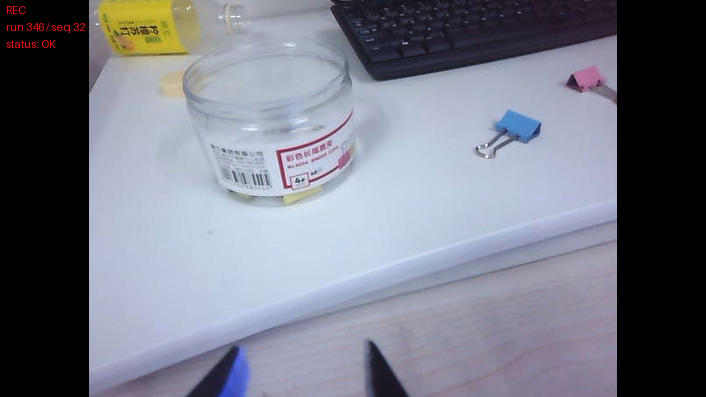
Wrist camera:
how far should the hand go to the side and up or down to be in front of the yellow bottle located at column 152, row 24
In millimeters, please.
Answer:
193 mm left, then 34 mm up
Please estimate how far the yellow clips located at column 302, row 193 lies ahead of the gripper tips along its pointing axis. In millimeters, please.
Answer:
146 mm
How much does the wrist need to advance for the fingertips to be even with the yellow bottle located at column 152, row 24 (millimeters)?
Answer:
384 mm
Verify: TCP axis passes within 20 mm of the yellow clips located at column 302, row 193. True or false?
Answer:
false
